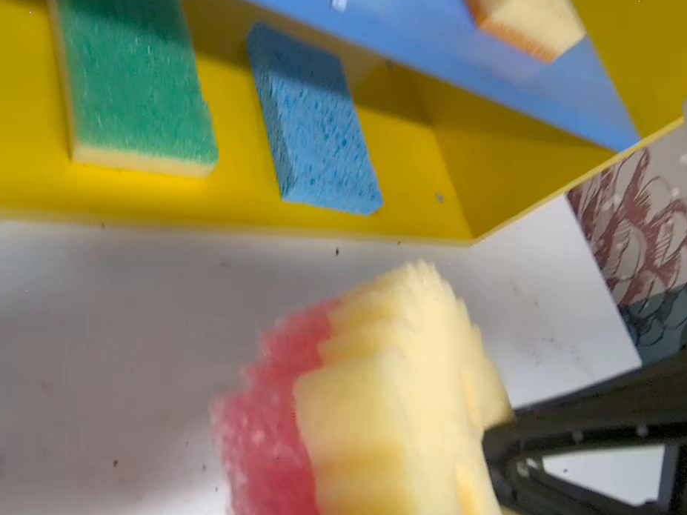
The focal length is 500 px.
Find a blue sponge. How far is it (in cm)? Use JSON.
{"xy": [310, 112], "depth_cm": 32.7}
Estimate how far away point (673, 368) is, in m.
0.142
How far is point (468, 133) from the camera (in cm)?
42.6
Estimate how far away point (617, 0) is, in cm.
34.2
